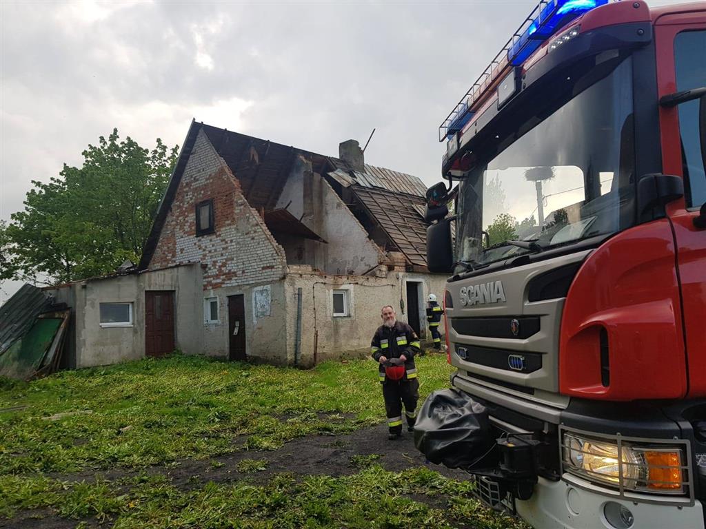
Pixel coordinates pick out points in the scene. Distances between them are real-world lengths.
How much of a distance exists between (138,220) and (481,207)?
2772cm

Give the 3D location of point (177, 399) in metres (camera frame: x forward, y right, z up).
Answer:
(8.54, -3.17, -2.45)

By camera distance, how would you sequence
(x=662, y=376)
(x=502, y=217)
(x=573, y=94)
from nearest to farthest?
(x=662, y=376), (x=573, y=94), (x=502, y=217)

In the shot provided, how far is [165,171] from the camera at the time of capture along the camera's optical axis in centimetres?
2833

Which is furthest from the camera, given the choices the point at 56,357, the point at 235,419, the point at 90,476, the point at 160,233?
the point at 160,233

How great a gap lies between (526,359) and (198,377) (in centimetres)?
1011

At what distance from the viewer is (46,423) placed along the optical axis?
22.7ft

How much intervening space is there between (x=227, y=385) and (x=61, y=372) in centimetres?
571

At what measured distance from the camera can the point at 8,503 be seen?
13.3ft

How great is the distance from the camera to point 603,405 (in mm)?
2004

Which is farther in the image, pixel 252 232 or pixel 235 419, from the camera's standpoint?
pixel 252 232

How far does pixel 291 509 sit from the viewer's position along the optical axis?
3748 millimetres

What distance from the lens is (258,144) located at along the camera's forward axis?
55.4 ft

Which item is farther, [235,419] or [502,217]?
[235,419]

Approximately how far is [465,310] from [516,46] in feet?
6.08

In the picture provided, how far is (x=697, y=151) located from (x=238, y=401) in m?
7.61

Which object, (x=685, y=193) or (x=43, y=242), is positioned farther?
(x=43, y=242)

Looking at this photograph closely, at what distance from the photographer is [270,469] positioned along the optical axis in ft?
15.7

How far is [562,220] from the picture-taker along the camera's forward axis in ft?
8.32

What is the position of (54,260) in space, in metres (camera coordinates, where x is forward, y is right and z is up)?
(28.77, -18.22, 0.23)

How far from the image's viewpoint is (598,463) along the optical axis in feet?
6.47

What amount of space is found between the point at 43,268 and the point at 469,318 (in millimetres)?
32803

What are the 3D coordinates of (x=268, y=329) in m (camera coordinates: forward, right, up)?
(13.16, -2.36, -1.82)
